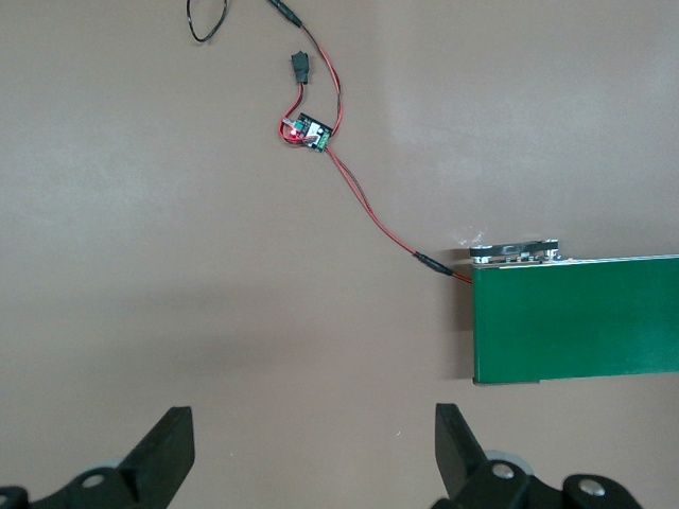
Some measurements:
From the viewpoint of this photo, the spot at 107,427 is 61.1cm away.
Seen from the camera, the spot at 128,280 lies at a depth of 58.3cm.
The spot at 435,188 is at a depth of 56.2cm.
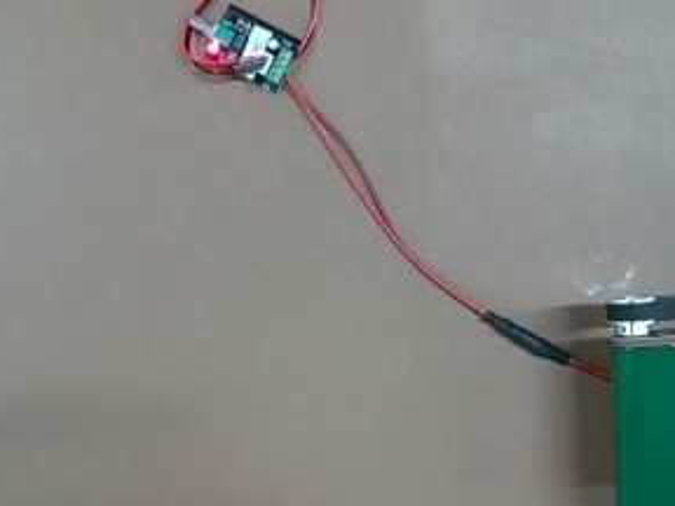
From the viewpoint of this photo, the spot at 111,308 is 57.2cm away.
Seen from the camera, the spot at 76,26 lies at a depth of 56.7cm.
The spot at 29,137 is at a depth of 56.9cm.
